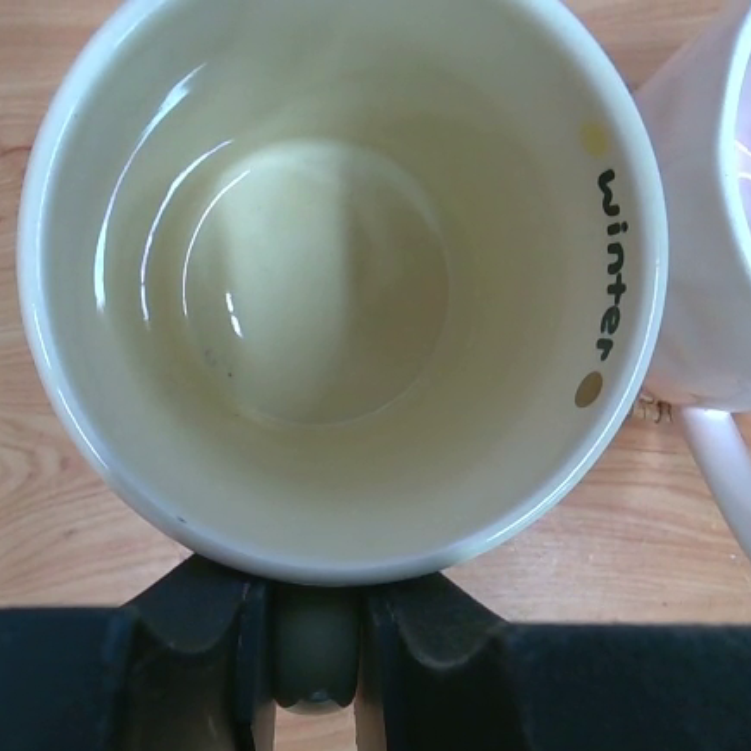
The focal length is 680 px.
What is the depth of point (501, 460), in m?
0.10
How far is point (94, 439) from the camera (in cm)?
8.6
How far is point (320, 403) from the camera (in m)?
0.14
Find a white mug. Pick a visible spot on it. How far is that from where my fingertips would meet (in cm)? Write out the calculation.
Where the fingertips would meet: at (318, 504), depth ~ 14.9 cm
White mug: at (328, 410), depth ~ 14.5 cm
Ahead = object depth - fingertip depth = 14.5 - 14.9 = -0.4 cm
Right of the fingertips ~ 0.2 cm
Down from the fingertips ~ -2.1 cm
Straight-line distance = sqrt(ahead**2 + right**2 + down**2) = sqrt((-0.4)**2 + 0.2**2 + (-2.1)**2) = 2.1 cm
